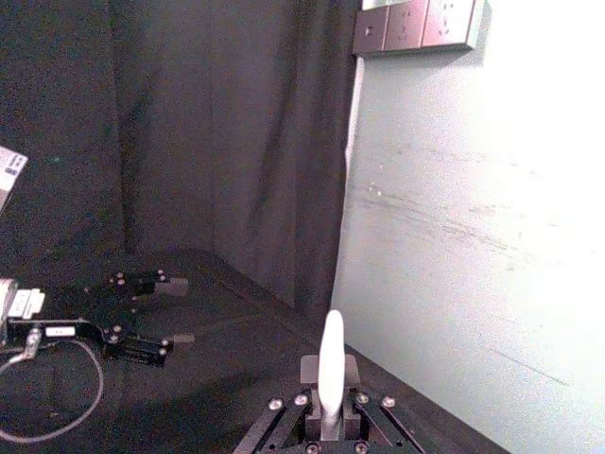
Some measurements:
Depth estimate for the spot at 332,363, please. 13.7 cm
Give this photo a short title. Two Grippers in a Curtained Corner
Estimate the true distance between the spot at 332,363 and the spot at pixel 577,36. 67.8 cm
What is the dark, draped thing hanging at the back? A black curtain
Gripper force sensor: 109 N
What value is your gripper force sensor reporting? My gripper force sensor reads 109 N.
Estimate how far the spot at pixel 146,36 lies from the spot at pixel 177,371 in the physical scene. 60.4 cm
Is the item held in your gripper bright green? No, it's white
